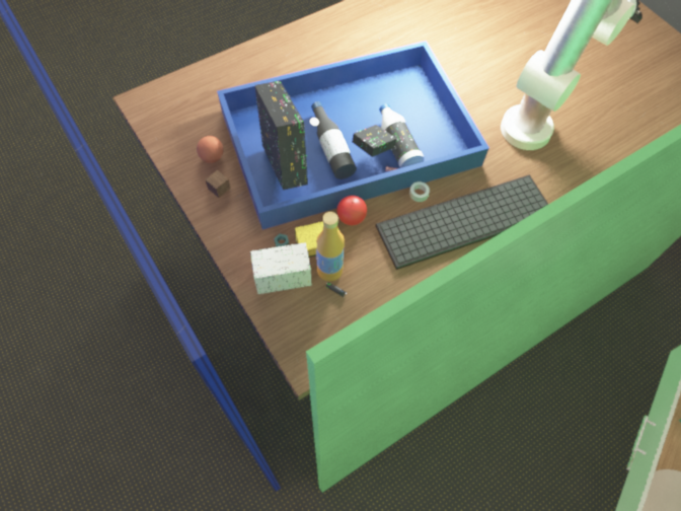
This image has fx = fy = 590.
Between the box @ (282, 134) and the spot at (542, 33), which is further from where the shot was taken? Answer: spot at (542, 33)
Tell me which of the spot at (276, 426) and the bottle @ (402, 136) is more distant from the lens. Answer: spot at (276, 426)
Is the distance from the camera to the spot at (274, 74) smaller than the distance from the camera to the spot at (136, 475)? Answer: Yep
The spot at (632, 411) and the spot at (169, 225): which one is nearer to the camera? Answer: spot at (632, 411)
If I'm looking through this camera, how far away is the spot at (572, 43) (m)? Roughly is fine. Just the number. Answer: 1.3
